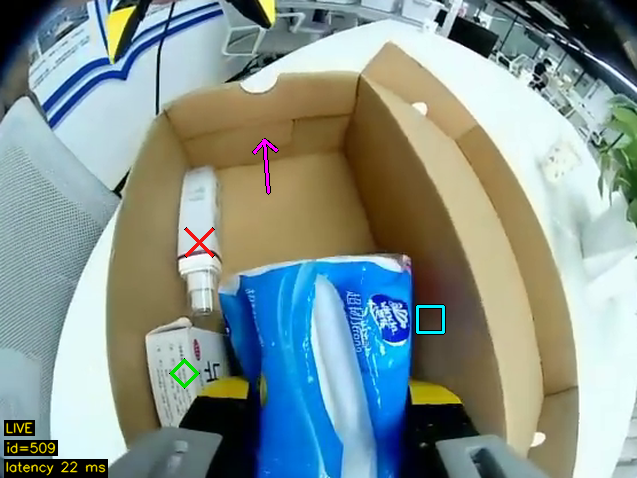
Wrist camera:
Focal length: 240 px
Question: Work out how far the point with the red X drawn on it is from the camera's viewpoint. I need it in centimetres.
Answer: 14.6

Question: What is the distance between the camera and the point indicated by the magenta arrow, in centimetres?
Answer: 19.1

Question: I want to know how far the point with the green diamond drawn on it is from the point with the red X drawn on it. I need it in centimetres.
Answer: 8.8

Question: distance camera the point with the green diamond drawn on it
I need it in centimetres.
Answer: 8.1

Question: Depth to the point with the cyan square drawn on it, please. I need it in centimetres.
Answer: 11.3

